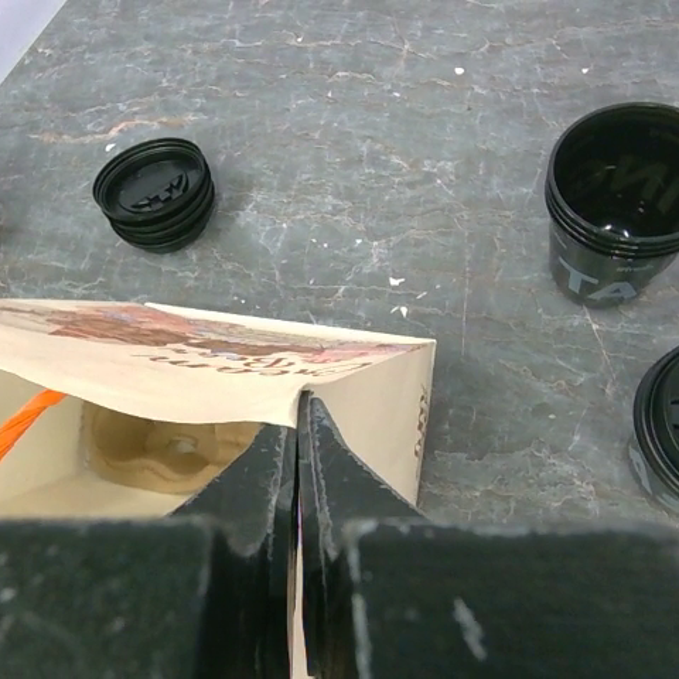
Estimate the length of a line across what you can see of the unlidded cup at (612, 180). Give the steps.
Real size ≈ 8.9 cm
Edge pixels: (567, 129), (676, 252)
Size in the image = √((676 - 567)² + (252 - 129)²) = 164 px
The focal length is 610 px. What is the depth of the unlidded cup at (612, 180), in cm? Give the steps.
Depth = focal length × real size / size in the image = 610 × 8.9 / 164 = 33.1 cm
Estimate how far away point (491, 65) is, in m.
0.51
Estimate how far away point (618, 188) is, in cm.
36.9
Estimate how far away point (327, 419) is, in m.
0.13
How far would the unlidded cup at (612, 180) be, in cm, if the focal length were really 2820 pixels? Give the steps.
Depth = focal length × real size / size in the image = 2820 × 8.9 / 164 = 153.0 cm
